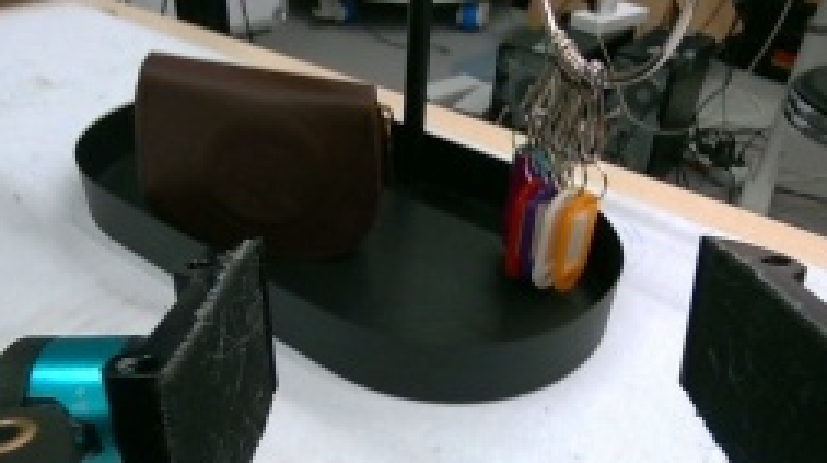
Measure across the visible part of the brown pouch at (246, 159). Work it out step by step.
Real span ≈ 11.0 cm
Edges: (135, 143), (382, 180)
Apparent span = √((382 − 135)² + (180 − 143)²) = 250 px
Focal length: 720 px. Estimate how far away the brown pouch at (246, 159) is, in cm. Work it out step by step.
Distance = focal length × real span ÷ apparent span = 720 × 11.0 ÷ 250 = 31.7 cm
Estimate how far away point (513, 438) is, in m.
0.261
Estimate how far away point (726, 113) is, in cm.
223.7
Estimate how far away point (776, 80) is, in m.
2.533
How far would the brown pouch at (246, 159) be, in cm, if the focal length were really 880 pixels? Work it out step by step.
Distance = focal length × real span ÷ apparent span = 880 × 11.0 ÷ 250 = 38.7 cm
